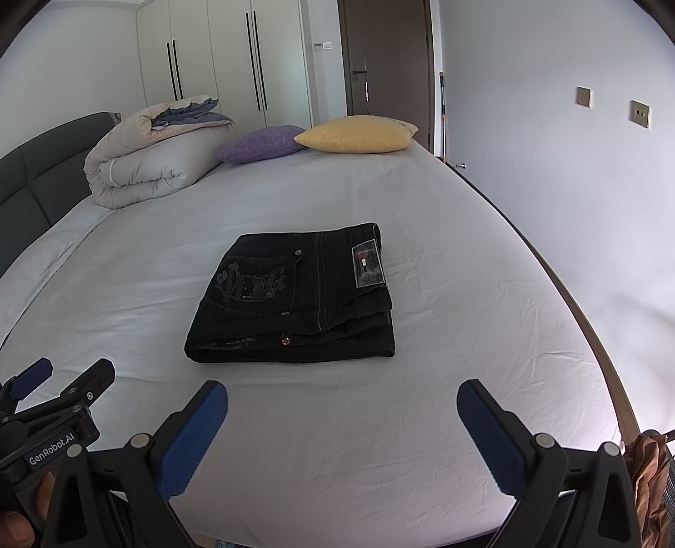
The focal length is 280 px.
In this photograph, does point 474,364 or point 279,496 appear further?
point 474,364

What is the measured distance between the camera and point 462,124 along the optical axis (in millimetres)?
2210

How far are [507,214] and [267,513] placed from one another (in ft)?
6.824

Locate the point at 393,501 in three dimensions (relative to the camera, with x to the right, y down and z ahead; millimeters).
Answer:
(46, 184, 172)

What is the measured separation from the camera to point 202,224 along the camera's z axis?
67.8cm

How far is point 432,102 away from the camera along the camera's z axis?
2594mm

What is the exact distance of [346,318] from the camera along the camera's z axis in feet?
1.069

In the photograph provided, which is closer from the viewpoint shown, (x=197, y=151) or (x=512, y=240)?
(x=512, y=240)

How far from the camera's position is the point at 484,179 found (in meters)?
1.964

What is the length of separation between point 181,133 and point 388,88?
8.564ft

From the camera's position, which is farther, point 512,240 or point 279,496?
point 512,240

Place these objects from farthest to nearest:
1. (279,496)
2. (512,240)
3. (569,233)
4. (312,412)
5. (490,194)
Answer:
(490,194), (569,233), (512,240), (312,412), (279,496)

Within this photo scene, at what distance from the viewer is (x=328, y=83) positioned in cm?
269.9

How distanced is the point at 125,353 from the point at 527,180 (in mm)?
1998

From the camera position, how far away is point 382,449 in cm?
21.3

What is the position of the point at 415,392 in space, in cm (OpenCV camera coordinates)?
(7.8, 11.7, 25.6)

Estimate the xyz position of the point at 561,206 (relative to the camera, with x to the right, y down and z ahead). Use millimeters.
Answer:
(1193, -396, 1130)

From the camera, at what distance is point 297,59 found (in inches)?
91.86

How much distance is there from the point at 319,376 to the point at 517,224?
183.4 centimetres

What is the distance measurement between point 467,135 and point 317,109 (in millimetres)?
1647

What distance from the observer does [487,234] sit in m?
0.474

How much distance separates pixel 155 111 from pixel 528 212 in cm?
210.1

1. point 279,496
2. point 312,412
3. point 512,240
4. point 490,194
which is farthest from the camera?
point 490,194
